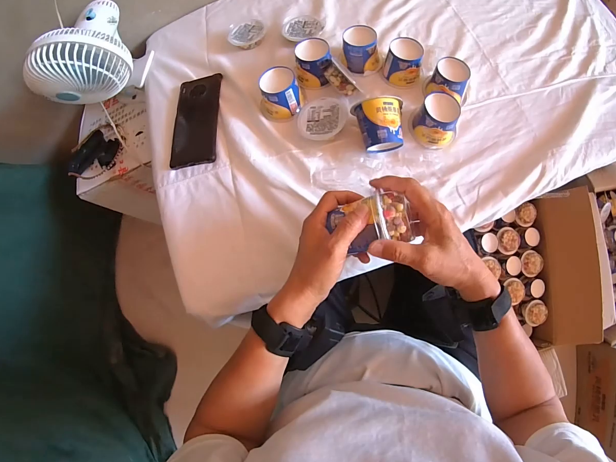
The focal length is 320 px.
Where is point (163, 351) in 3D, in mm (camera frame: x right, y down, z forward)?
(-485, 383, 911)

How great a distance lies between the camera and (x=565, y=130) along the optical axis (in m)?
0.382

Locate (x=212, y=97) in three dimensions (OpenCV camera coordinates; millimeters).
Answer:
(-155, -211, 454)

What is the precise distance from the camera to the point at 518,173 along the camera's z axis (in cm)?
37.3

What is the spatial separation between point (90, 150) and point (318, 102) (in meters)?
0.506

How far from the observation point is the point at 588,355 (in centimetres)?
65.6

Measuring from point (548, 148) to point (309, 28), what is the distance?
42.8cm

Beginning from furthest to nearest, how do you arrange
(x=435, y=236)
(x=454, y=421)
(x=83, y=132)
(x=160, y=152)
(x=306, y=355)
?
(x=83, y=132), (x=160, y=152), (x=306, y=355), (x=435, y=236), (x=454, y=421)

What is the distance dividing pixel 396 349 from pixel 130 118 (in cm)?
65.7

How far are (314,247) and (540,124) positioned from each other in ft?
1.365

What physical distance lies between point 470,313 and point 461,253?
0.232 feet

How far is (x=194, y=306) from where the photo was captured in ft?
1.329

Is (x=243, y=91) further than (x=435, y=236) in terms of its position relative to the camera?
Yes

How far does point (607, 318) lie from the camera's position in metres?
0.582

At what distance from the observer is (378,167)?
1.325 feet

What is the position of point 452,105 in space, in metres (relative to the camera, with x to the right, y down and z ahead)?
(0.178, -0.163, 0.350)

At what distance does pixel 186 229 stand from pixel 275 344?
0.712 feet

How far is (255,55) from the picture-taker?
46.7 cm

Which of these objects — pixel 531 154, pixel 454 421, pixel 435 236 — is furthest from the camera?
pixel 531 154

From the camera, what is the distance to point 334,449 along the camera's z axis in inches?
8.00

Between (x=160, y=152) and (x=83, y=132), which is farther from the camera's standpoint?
(x=83, y=132)

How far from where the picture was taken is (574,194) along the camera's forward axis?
22.82 inches
